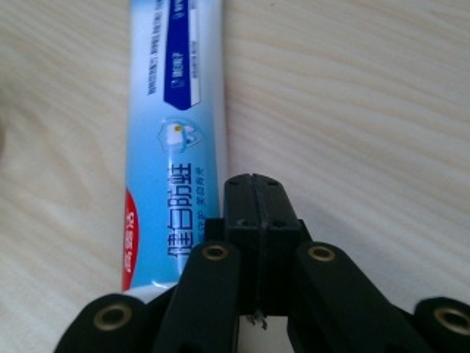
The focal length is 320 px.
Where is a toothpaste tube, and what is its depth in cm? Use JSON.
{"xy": [176, 153], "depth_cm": 12.6}
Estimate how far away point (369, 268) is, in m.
0.126
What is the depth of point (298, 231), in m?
0.078
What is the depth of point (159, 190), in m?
0.120
